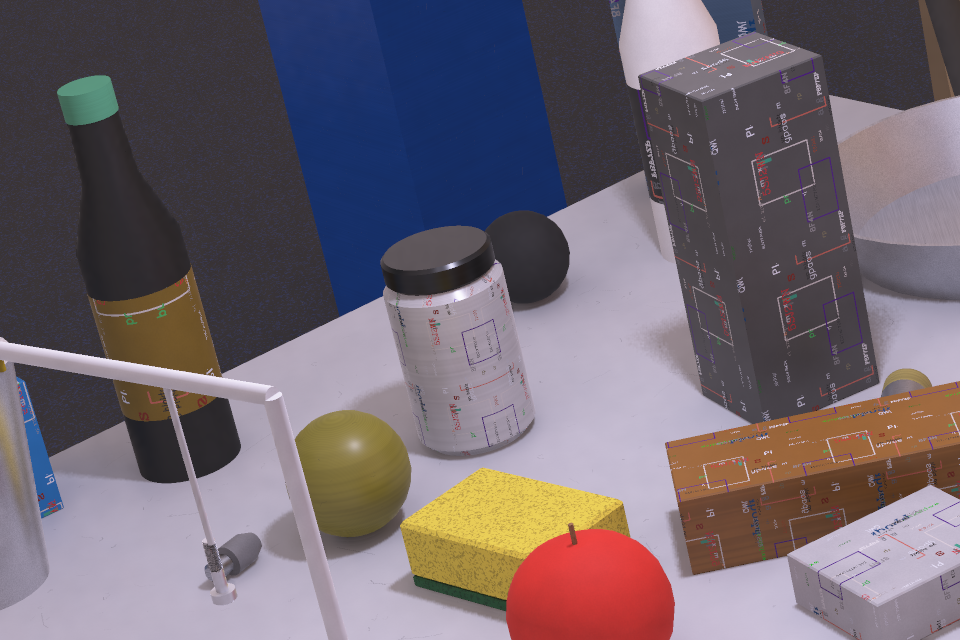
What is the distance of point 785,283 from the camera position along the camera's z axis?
147.9cm

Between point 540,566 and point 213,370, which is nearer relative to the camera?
point 540,566

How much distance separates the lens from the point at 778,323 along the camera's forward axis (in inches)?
58.44

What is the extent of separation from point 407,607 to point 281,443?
10.63 inches

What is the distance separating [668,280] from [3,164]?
3.440 metres

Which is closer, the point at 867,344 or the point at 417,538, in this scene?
the point at 417,538

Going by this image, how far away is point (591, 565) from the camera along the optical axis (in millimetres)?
1267

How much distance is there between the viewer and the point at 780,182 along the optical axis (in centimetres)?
146.1

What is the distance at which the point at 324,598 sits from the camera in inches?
46.86

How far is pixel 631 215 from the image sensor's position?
182.3cm

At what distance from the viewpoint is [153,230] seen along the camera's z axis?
5.095 feet

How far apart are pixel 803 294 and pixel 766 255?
3.4 centimetres

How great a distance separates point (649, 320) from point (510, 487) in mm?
270

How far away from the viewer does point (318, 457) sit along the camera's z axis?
145.9cm

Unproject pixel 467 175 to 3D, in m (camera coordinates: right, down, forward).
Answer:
(-0.016, -0.191, 3.727)

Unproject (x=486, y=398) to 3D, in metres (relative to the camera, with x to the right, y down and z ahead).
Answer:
(0.004, 0.043, 1.534)

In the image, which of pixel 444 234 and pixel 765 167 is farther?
pixel 444 234
